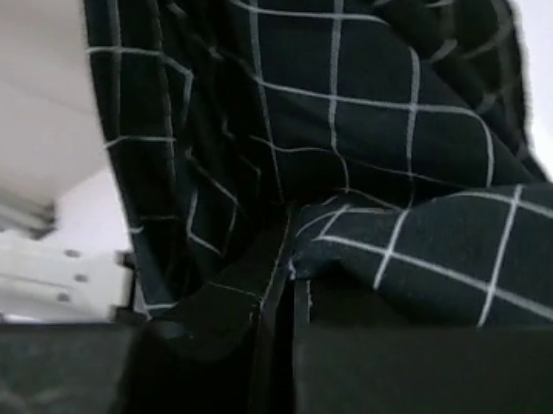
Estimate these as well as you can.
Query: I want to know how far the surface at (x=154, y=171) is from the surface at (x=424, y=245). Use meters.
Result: 0.063 meters
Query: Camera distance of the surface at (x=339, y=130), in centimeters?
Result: 12.8 centimeters
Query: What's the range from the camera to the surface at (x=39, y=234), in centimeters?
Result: 88.9 centimeters
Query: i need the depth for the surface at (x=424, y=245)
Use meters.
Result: 0.097 meters
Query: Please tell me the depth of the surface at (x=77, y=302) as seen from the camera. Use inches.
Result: 19.3 inches
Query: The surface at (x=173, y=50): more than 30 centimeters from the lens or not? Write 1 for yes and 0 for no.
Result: 0
